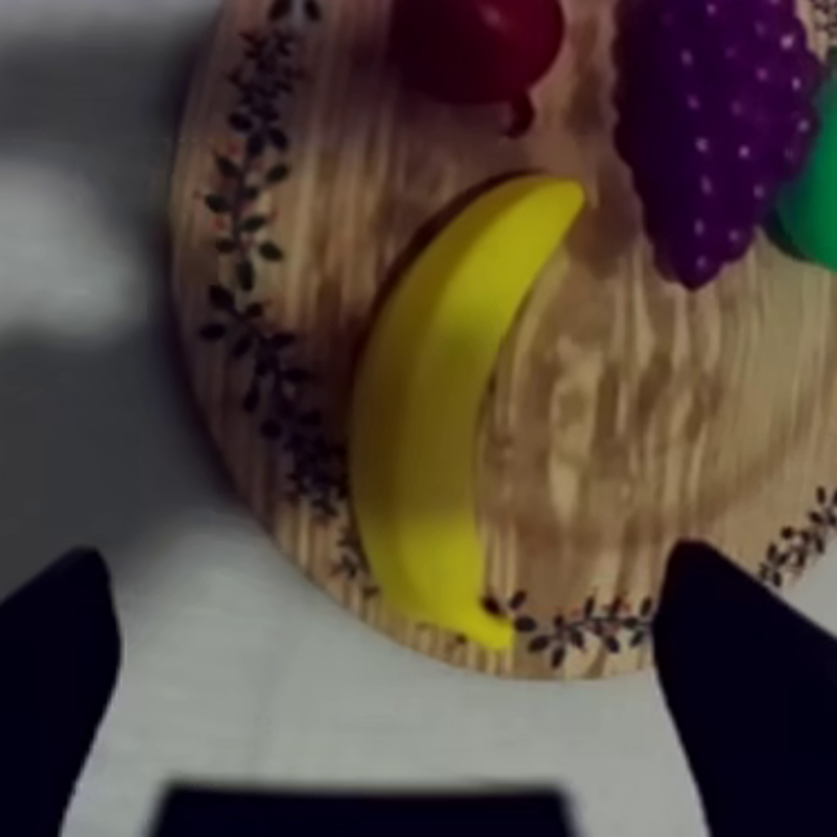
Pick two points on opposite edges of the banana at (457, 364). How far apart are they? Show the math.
Physical size ~ 12.5 cm
Opposite edges: (415, 617), (486, 191)
Size in the image = sqrt((486 - 415)**2 + (617 - 191)**2) = 432 px
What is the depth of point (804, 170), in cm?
26.3
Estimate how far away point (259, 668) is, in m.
0.266
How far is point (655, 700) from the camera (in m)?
0.320
